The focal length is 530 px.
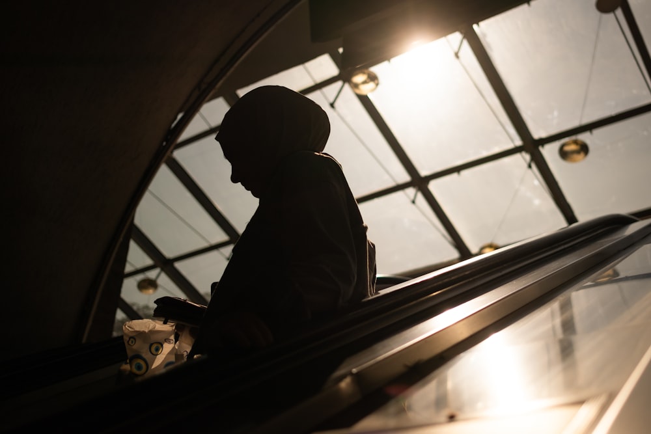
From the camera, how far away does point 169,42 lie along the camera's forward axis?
5.50m

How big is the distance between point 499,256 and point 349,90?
8.02 metres

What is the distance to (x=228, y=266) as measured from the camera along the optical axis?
1.94 metres

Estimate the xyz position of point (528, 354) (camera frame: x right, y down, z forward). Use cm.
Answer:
(52, 35, 136)

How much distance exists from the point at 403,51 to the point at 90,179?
13.7ft

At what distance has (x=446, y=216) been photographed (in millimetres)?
11289

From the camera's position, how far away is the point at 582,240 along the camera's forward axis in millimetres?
3879

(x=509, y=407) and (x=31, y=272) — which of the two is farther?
(x=31, y=272)

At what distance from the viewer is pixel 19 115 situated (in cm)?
463

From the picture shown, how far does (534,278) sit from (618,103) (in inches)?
344

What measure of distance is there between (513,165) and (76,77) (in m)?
8.29

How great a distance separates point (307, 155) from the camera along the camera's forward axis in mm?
1962

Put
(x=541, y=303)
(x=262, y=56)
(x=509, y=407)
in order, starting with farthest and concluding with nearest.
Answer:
1. (x=262, y=56)
2. (x=541, y=303)
3. (x=509, y=407)

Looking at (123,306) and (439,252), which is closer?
(439,252)

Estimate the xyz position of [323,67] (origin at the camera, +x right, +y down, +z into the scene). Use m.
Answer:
(-0.04, -2.80, 9.92)

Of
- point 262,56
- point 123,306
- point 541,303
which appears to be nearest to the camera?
point 541,303

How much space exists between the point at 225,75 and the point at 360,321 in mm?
5812

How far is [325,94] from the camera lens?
10.4 meters

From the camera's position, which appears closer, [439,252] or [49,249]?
[49,249]

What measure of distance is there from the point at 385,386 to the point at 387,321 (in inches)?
14.2

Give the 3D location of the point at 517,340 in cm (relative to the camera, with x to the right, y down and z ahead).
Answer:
(56, 36, 155)

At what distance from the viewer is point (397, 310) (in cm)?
173

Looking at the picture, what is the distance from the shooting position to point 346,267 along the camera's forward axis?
1734mm
